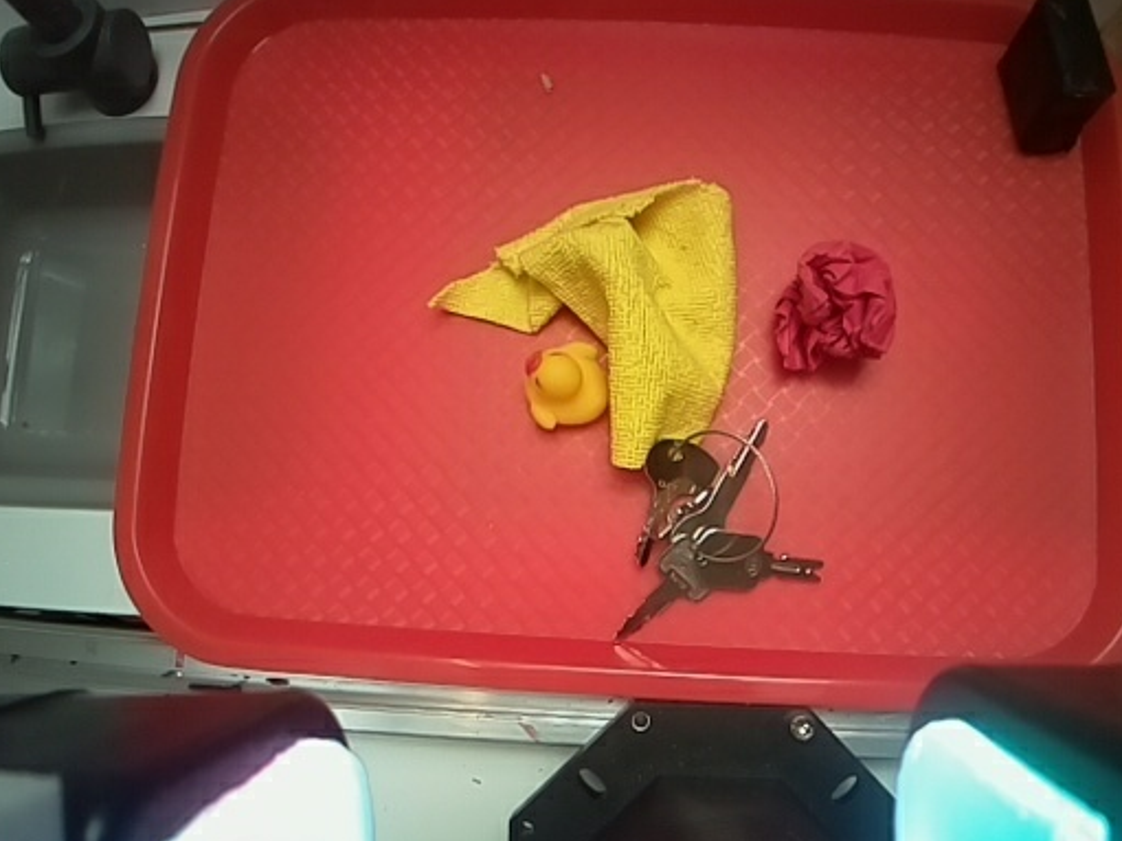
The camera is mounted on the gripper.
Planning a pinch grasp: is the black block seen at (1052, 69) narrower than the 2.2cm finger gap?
No.
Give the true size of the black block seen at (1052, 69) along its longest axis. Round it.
6cm.
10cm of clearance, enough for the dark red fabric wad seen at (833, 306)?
Yes.
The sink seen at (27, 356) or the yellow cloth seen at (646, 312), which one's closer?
The yellow cloth.
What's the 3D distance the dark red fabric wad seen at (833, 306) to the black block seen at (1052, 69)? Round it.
13cm.
